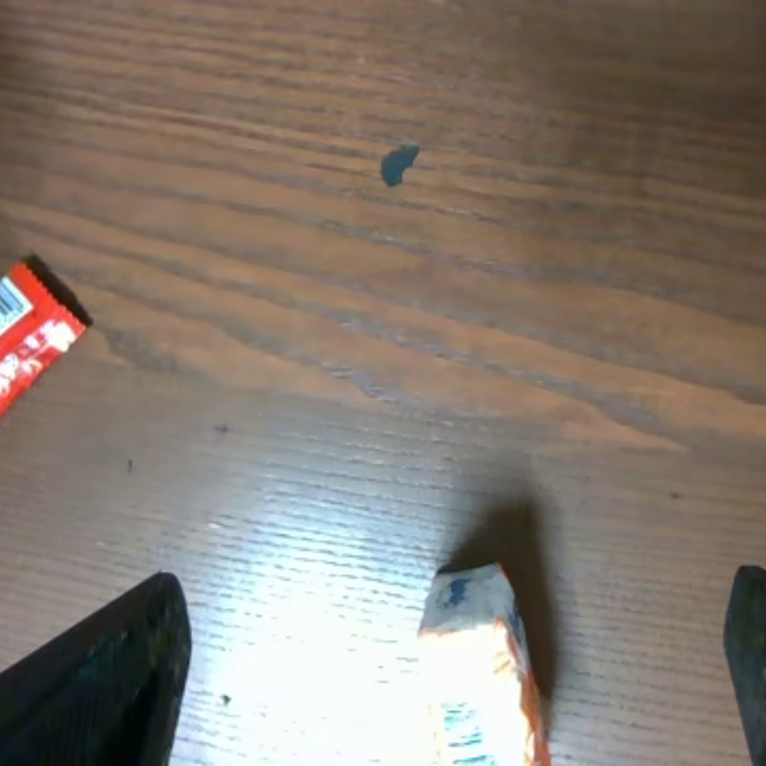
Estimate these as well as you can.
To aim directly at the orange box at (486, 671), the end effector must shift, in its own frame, down.
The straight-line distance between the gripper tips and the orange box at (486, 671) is 4.2 inches.
